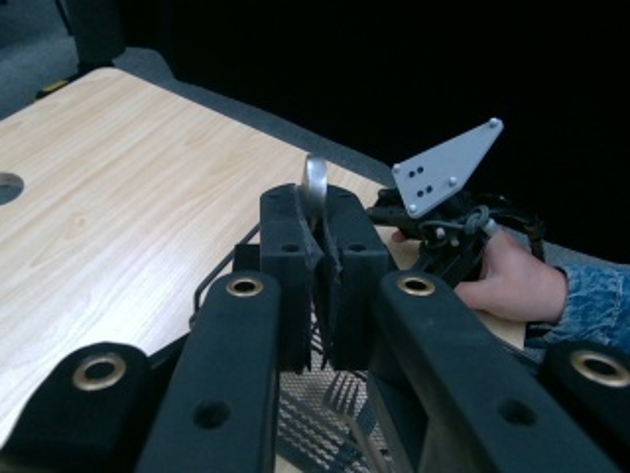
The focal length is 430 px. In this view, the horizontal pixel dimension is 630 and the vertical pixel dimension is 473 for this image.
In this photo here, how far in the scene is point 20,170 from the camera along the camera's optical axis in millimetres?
420

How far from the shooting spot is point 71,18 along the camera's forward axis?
1.302 metres

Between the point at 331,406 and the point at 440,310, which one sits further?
the point at 331,406

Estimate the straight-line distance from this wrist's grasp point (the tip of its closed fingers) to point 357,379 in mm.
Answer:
277

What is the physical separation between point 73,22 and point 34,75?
16.45 inches

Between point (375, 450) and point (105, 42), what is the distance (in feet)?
5.040

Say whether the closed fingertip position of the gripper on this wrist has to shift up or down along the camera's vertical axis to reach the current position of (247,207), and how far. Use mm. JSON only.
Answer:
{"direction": "up", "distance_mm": 26}

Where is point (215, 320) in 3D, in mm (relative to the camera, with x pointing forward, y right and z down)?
(68, -16, 14)

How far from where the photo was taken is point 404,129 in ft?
3.269

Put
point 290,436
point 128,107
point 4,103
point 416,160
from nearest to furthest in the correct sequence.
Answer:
point 290,436
point 416,160
point 128,107
point 4,103

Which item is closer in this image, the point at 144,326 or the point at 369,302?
the point at 369,302

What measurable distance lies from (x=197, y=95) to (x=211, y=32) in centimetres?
20.0

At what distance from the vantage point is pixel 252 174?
485 mm

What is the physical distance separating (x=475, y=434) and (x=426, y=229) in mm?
296

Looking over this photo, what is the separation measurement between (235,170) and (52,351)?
0.262 meters

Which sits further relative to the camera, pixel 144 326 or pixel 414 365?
pixel 144 326

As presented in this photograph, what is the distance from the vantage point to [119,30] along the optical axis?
1375mm

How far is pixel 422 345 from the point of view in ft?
0.211

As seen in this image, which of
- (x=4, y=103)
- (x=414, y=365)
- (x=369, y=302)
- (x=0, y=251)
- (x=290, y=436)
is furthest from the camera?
(x=4, y=103)

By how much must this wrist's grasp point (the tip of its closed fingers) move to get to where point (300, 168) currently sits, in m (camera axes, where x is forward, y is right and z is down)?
(0.399, -0.014, -0.076)

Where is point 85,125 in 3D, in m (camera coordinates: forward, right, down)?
(0.483, -0.271, -0.132)

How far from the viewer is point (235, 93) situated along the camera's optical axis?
123.4cm

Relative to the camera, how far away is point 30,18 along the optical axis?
182.6cm

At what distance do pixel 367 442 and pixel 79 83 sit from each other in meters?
0.538

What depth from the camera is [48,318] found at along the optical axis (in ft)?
1.075

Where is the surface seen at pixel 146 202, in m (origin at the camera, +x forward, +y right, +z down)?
(0.427, -0.173, -0.035)

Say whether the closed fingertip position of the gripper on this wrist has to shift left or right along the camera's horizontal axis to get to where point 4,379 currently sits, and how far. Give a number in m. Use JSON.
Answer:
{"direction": "left", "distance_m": 0.222}
